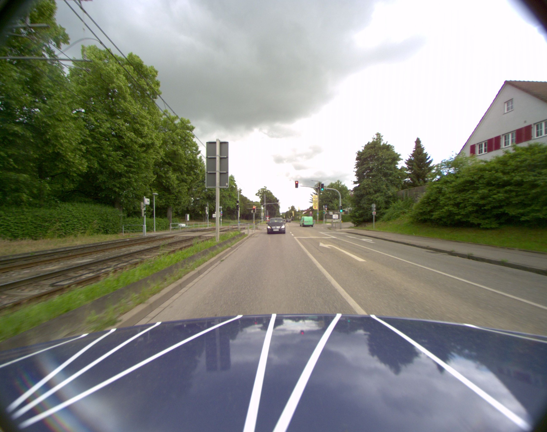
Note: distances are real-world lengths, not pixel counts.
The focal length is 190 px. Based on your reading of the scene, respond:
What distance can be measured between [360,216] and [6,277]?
94.7 ft

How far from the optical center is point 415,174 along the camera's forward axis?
2861 centimetres

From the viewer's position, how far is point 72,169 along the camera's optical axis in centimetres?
1149

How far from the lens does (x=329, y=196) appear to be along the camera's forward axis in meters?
53.9

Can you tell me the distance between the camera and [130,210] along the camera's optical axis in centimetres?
1847

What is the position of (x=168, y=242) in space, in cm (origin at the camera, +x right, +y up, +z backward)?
(-772, -176, -1394)

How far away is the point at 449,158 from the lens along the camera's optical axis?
1326cm

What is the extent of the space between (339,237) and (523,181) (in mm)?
9970

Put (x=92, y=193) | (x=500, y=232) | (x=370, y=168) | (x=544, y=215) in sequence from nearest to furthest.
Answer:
1. (x=544, y=215)
2. (x=500, y=232)
3. (x=92, y=193)
4. (x=370, y=168)

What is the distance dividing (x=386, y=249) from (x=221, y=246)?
8.25 m

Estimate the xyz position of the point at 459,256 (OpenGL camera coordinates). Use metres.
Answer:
(7.48, -1.56, -7.79)

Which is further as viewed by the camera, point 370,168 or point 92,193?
point 370,168

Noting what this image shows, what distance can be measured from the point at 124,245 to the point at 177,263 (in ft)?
30.7

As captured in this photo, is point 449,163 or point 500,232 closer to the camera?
point 500,232

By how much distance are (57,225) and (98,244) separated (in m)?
2.48

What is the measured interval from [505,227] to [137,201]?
27.6 m

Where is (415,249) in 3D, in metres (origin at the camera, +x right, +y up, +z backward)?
(7.42, -1.61, -10.09)

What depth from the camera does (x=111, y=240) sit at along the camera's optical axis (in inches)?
518

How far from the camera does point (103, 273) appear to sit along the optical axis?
615 centimetres

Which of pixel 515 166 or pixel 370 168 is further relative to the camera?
pixel 370 168

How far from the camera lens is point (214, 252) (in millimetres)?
7527

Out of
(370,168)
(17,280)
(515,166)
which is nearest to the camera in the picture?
(17,280)

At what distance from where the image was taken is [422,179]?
2792cm
